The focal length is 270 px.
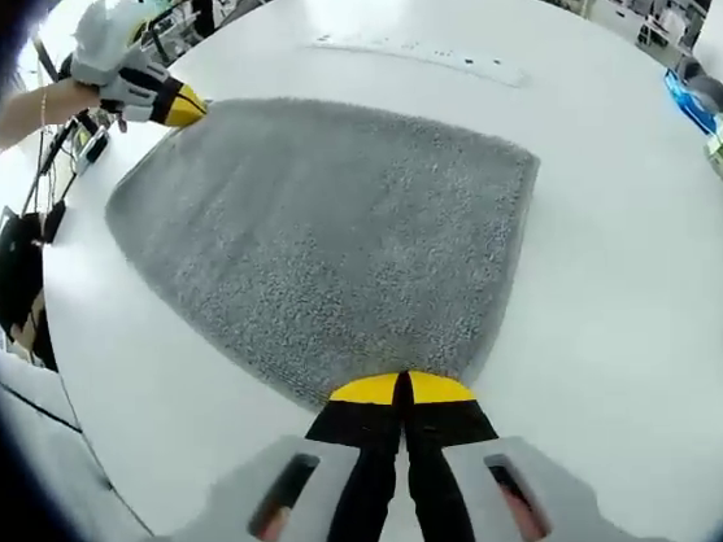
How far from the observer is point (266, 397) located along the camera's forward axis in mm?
129

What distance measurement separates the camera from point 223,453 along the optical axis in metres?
0.122

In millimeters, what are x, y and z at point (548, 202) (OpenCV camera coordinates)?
(119, -43, 143)

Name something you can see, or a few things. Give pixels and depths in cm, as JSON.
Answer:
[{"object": "towel", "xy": [342, 234], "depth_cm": 14.2}, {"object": "strip", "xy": [419, 52], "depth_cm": 22.2}]

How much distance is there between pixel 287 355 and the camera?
0.128m

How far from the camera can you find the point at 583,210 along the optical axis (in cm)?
13.6

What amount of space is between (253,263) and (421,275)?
0.304 feet

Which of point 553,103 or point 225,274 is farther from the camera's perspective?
point 553,103

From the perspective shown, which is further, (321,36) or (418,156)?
(321,36)

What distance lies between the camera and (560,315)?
0.120 meters

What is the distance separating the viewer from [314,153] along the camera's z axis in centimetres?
16.2

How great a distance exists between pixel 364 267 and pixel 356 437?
0.082 m

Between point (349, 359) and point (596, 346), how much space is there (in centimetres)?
13.7

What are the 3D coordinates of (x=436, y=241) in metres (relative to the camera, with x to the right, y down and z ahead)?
(0.036, -0.014, 0.129)

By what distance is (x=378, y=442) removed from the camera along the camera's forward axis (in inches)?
2.63

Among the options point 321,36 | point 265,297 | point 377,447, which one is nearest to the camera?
point 377,447

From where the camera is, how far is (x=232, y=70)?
0.915ft

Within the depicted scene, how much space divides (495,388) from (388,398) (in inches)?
2.49
